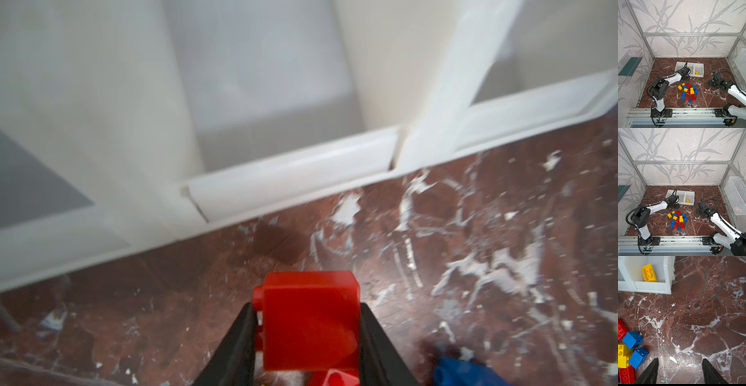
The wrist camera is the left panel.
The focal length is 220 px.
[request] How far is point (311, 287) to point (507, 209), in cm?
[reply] 16 cm
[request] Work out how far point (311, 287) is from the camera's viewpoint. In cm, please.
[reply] 9 cm
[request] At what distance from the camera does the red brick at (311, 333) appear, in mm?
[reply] 85 mm
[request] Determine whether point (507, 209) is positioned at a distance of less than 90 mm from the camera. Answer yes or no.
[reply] no
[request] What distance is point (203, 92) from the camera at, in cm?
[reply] 13 cm
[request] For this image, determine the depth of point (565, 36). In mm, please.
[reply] 127 mm
